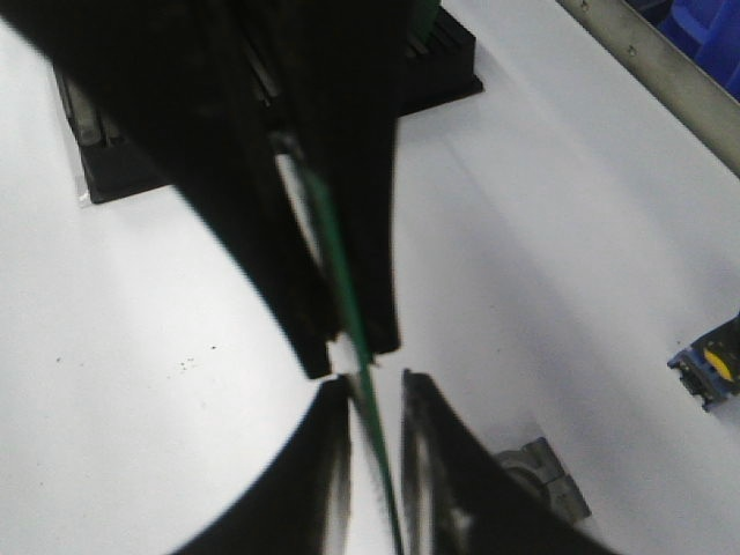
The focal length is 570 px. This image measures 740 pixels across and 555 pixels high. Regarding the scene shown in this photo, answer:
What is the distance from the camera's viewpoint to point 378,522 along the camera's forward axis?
0.831 ft

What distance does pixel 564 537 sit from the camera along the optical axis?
0.207 feet

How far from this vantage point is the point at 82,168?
352 mm

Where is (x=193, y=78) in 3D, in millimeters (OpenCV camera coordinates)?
(-20, -21, 65)

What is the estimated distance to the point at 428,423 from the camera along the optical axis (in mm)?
91

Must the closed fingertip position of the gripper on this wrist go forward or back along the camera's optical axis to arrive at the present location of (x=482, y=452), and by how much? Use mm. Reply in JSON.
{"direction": "back", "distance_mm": 33}

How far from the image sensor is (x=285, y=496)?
0.074 meters

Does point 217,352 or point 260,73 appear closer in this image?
point 260,73

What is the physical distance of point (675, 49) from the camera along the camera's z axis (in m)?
0.381

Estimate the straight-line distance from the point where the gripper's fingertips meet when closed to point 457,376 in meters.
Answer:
0.181

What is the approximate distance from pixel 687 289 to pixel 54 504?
0.338 metres

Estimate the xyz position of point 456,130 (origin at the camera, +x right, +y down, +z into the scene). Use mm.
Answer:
(60, -90, 384)

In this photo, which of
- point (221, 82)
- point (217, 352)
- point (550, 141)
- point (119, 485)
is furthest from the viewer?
point (550, 141)

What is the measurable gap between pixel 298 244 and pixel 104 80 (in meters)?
0.031

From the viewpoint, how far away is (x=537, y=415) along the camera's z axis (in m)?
0.282

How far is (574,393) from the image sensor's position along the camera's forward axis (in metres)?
0.288

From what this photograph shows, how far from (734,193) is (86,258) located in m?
0.394

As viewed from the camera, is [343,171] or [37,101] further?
[37,101]

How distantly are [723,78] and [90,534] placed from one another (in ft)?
1.433

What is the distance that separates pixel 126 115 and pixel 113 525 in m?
0.236

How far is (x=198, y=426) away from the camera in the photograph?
271 millimetres

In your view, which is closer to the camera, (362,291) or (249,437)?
(362,291)

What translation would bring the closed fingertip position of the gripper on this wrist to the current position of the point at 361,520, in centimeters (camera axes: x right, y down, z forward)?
(-0.5, 8.1, 13.7)

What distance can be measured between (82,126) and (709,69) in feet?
1.279

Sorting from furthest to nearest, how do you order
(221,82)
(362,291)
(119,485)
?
(119,485) → (362,291) → (221,82)

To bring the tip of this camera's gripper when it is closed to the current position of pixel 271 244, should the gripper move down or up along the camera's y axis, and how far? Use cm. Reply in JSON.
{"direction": "up", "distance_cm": 3.5}

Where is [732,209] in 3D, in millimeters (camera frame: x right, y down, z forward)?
(227, -34, 357)
